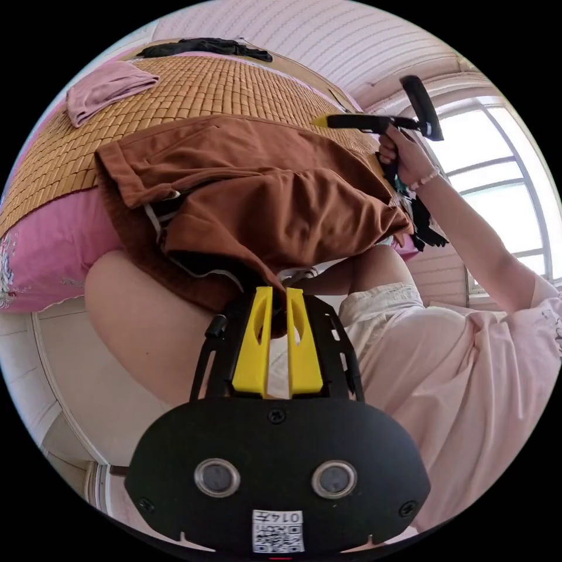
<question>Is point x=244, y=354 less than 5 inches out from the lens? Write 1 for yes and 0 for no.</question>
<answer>1</answer>
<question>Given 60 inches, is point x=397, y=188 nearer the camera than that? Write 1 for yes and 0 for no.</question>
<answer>1</answer>
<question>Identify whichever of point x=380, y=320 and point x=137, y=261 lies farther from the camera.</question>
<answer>point x=380, y=320</answer>
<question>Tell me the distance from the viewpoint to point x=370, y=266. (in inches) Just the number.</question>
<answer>17.3</answer>
